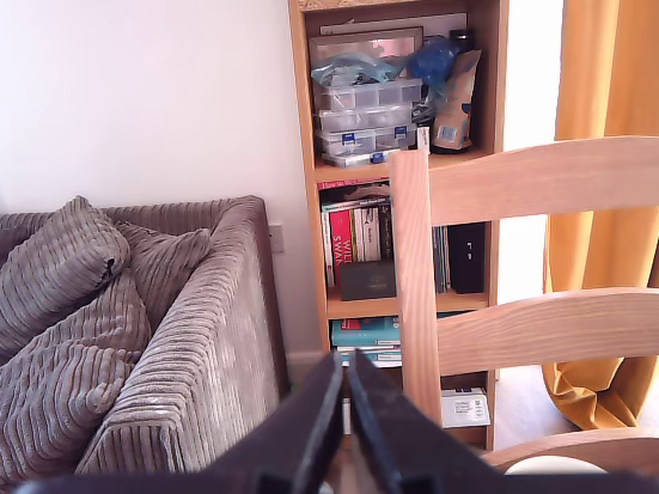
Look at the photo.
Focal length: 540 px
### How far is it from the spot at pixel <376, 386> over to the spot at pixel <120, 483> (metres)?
0.059 metres.

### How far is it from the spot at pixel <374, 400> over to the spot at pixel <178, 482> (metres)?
0.051 metres.

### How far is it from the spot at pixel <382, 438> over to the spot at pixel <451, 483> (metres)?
0.032 metres.

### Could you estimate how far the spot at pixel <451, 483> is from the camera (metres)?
0.056 metres.

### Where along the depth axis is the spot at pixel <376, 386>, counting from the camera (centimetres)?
10.8 centimetres.

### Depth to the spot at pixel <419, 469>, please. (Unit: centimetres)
7.7 centimetres.

